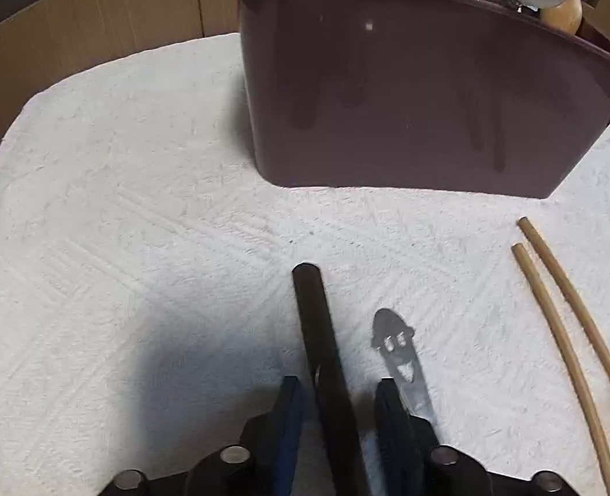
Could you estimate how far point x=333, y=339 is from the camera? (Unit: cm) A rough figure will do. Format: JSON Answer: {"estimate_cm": 13}
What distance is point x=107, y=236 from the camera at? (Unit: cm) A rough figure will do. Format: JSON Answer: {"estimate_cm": 16}
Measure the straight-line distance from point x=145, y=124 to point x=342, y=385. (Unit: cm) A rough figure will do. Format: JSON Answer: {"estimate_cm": 19}
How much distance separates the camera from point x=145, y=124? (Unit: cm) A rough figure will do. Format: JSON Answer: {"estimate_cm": 20}
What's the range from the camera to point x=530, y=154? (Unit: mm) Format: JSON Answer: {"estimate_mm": 149}
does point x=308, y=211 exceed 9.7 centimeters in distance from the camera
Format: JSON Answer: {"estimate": true}
